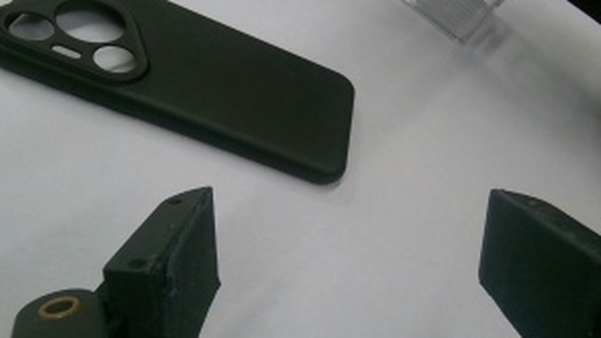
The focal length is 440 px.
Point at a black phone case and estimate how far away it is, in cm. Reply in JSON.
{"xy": [216, 85], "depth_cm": 20.5}
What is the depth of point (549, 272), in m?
0.083
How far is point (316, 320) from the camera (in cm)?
17.1
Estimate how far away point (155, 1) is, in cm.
22.1
